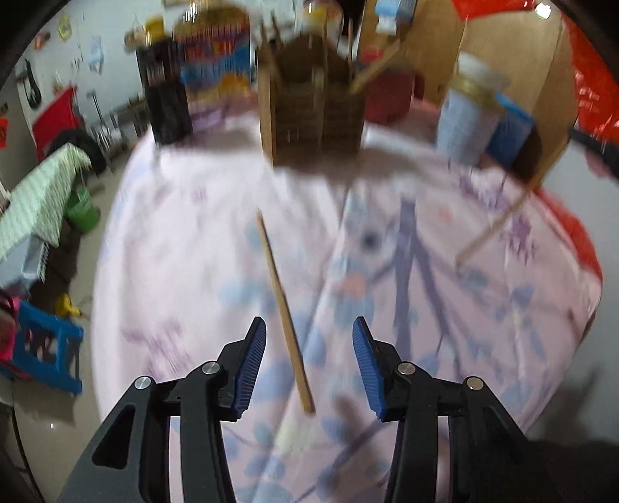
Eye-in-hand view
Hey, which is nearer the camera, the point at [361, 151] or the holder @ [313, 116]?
the holder @ [313, 116]

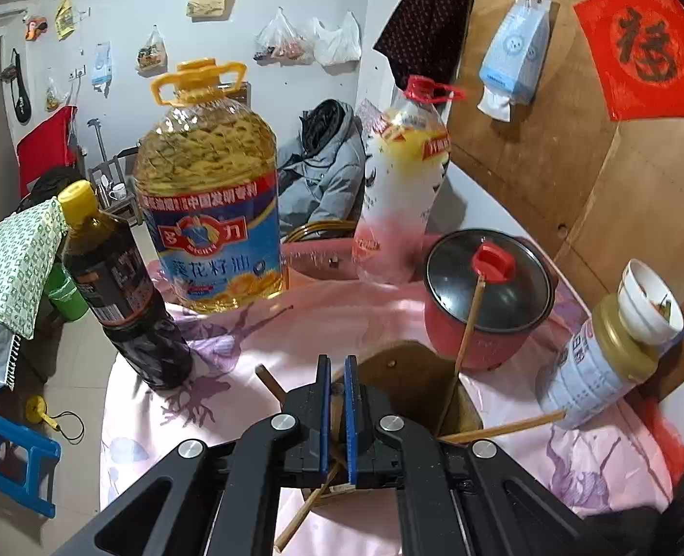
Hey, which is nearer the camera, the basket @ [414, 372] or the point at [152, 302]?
the basket @ [414, 372]

